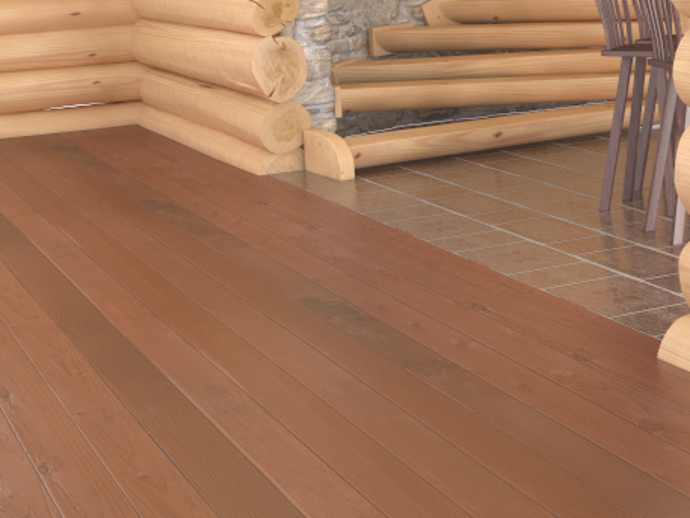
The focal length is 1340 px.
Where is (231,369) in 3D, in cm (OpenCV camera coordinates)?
(-42, 41, 495)

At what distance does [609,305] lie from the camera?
5449 mm

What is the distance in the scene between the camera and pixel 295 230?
7.18 m

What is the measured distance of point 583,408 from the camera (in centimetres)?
433

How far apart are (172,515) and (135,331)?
187cm

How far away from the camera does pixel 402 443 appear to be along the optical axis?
413 cm

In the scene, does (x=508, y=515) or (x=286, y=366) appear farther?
(x=286, y=366)

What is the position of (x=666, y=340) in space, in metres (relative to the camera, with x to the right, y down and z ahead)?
(1.16, 0.29, 4.75)

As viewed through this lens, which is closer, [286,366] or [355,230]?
[286,366]

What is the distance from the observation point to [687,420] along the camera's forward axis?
4160 millimetres

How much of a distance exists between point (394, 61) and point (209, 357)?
5.24 meters

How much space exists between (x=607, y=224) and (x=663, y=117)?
2.19 feet

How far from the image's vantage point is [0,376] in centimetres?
504

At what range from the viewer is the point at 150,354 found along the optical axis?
5195mm

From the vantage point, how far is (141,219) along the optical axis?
768cm

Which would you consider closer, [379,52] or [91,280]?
[91,280]

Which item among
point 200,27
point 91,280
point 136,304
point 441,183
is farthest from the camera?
point 200,27

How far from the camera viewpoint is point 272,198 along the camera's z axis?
806 cm

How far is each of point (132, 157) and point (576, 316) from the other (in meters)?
5.22

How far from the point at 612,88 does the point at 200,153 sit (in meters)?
3.03

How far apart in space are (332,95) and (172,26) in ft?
7.08

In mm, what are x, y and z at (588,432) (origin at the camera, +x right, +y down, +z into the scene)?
(757, 540, 4119)

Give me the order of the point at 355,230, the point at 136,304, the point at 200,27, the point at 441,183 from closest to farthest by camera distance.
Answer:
1. the point at 136,304
2. the point at 355,230
3. the point at 441,183
4. the point at 200,27
